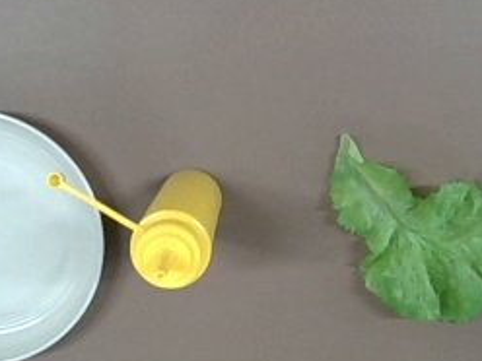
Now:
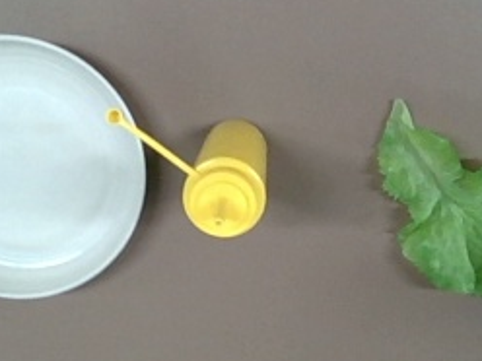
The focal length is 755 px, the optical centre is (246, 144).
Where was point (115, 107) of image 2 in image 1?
[61, 170]
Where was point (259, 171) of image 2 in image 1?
[205, 220]
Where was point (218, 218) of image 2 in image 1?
[161, 270]
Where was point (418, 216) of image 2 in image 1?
[376, 247]
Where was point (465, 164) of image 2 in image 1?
[415, 191]
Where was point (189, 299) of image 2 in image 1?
[161, 351]
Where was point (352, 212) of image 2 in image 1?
[312, 249]
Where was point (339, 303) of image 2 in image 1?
[309, 341]
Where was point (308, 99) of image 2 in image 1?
[256, 143]
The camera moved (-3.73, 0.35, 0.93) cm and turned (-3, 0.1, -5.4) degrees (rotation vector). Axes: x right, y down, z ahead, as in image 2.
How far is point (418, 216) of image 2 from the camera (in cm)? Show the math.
Match in image 1: (376, 247)
Lens distortion: small
Corrected for the turn = (376, 247) rotated by (3, -0.1, 5.4) degrees = (366, 219)
Shift in x = 366 − 418 = -52 px
Pixels from centre = 366 − 246 = 120 px
Depth = (focal length × move right − pixels from centre × move ahead) ÷ shift = (755 × (-3.73) − 120 × 0.93) ÷ (-52) = (-2816.15 − 111.6) ÷ (-52) = -2927.75 ÷ (-52) = 56.3 cm
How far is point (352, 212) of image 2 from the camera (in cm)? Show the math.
Match in image 1: (312, 249)
Lens distortion: small
Corrected for the turn = (312, 249) rotated by (3, -0.1, 5.4) degrees = (302, 215)
Shift in x = 302 − 352 = -50 px
Pixels from centre = 302 − 246 = 56 px
Depth = (focal length × move right − pixels from centre × move ahead) ÷ shift = (755 × (-3.73) − 56 × 0.93) ÷ (-50) = (-2816.15 − 52.08) ÷ (-50) = -2868.23 ÷ (-50) = 57.4 cm
